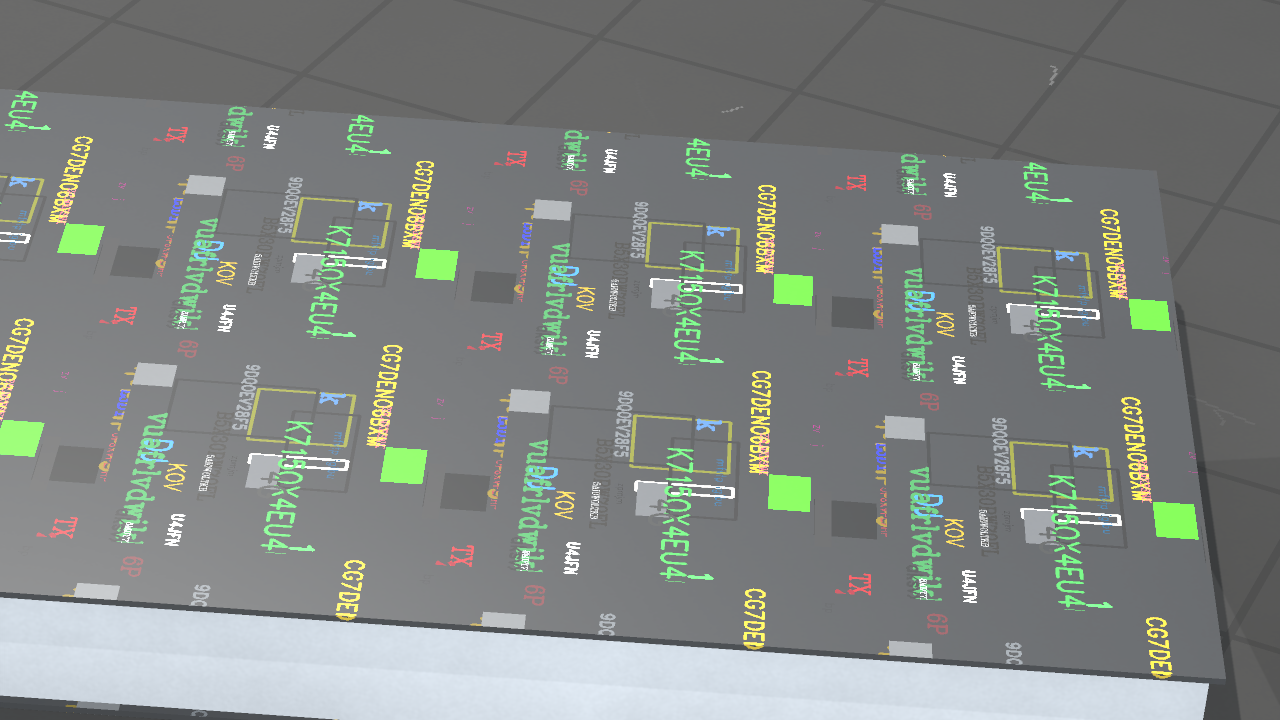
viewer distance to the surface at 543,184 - 66 centimeters.
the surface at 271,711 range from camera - 57 centimeters.
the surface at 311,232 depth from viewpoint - 64 centimeters.
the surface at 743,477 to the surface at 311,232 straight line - 9 centimeters.
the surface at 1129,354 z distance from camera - 63 centimeters.
